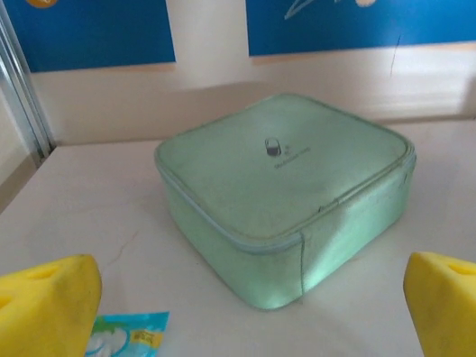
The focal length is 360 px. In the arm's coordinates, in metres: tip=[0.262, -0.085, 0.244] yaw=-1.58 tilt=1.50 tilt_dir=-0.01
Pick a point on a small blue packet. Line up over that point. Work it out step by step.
Small blue packet: pixel (129, 334)
Going straight down, the gripper lands: below the picture
Gap right in the picture ≈ -0.117 m
Gap up in the picture ≈ 0.117 m
Picture right, in the arm's axes = (cos(yaw), sin(yaw)) = (cos(-1.58), sin(-1.58)) = (-0.009, -1.000)
Picture up, in the arm's axes = (-sin(yaw), cos(yaw)) = (1.000, -0.009)
Move = gap right × picture right + gap up × picture up = -0.117 × (-0.009, -1.000) + 0.117 × (1.000, -0.009) = (0.118, 0.116) m
Target = tip + move = (0.262, -0.085) + (0.118, 0.116) = (0.380, 0.031) m
Distance to move = √(0.118² + 0.116²) = 0.165 m
Lined up already (within 0.02 m)? 0.165 ≥ 0.02, so no
